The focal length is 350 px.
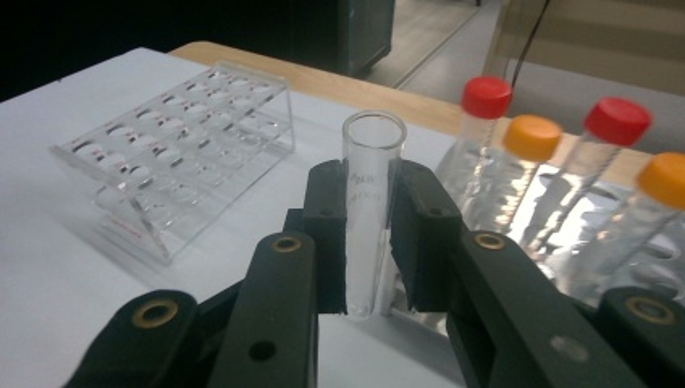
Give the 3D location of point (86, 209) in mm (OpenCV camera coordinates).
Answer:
(-209, 12, 286)

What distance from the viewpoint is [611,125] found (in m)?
0.139

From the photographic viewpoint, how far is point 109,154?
22.6cm

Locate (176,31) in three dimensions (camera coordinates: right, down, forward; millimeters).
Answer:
(-607, -603, 1285)

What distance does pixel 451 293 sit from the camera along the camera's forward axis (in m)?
0.081

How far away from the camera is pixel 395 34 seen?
242.6 cm

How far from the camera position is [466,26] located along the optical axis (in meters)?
2.583

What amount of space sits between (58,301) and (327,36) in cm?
138.3

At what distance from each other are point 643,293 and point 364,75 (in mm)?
2026

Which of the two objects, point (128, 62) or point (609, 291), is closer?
point (609, 291)

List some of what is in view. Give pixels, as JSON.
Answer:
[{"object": "clear uncapped tube", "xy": [369, 185]}]

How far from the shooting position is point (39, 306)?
22.3 centimetres

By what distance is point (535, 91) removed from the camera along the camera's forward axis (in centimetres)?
183.3

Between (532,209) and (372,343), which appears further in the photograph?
(372,343)

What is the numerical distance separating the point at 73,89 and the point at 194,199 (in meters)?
0.317

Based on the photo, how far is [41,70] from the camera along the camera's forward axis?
35.42 inches

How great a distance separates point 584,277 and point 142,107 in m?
0.301

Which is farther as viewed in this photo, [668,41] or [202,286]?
[668,41]
